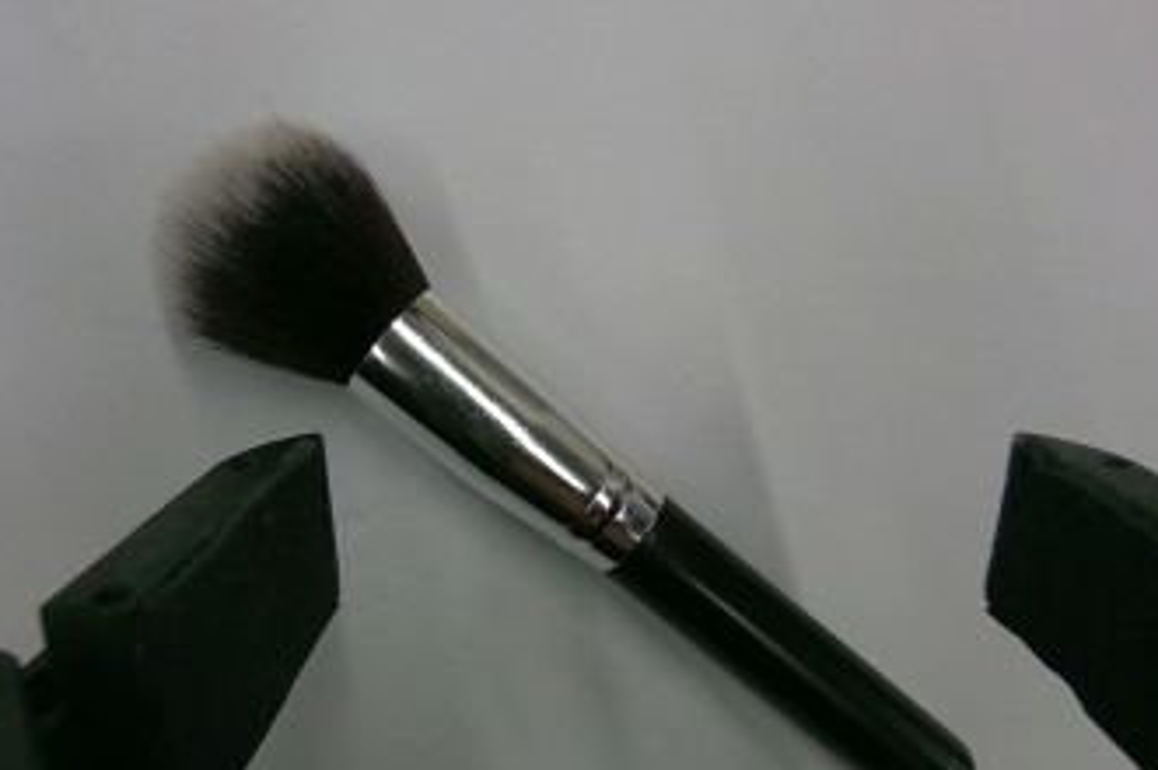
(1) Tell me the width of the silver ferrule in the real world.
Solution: That'd be about 0.7 in.
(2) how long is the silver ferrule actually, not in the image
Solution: About 2.0 in, I think.
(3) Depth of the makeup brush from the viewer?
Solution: The makeup brush sits about 4.4 in away.
